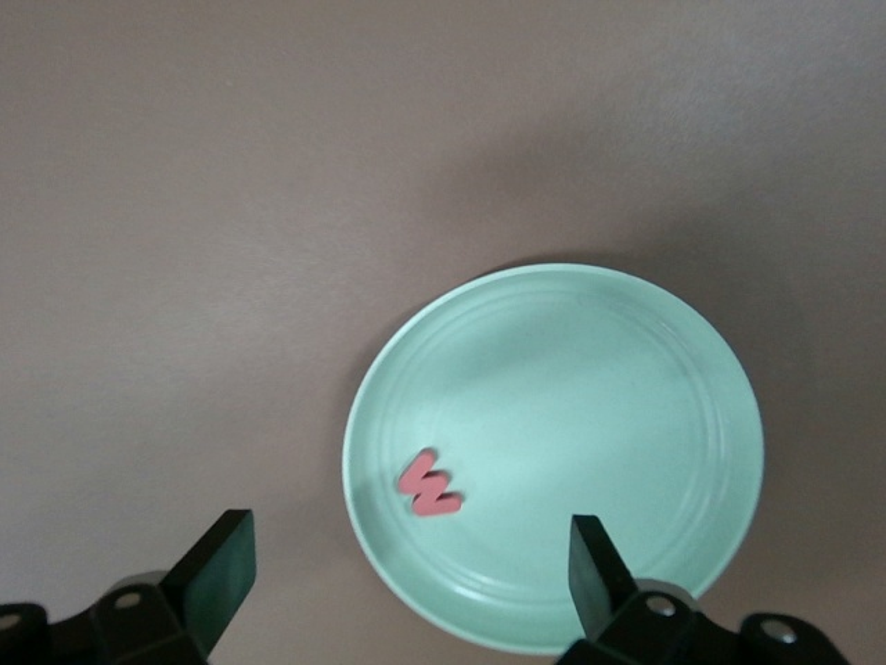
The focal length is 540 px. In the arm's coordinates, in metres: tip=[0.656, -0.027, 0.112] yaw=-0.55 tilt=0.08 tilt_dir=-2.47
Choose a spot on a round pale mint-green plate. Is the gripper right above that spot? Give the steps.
Round pale mint-green plate: at (568, 388)
Going straight down, the gripper lands at: (432, 424)
Gap right in the picture ≈ 0.068 m
Gap up in the picture ≈ 0.017 m
Picture right, in the arm's axes = (cos(yaw), sin(yaw)) = (cos(-0.55), sin(-0.55)) = (0.853, -0.523)
Picture up, in the arm's axes = (-sin(yaw), cos(yaw)) = (0.523, 0.853)
Move = gap right * picture right + gap up * picture up = 0.068 * (0.853, -0.523) + 0.017 * (0.523, 0.853) = (0.067, -0.021) m
Target = tip + move = (0.656, -0.027) + (0.067, -0.021) = (0.723, -0.048) m
Distance to move = sqrt(0.067^2 + (-0.021)^2) = 0.070 m
Lined up (within 0.02 m)? 0.070 >= 0.02, so no
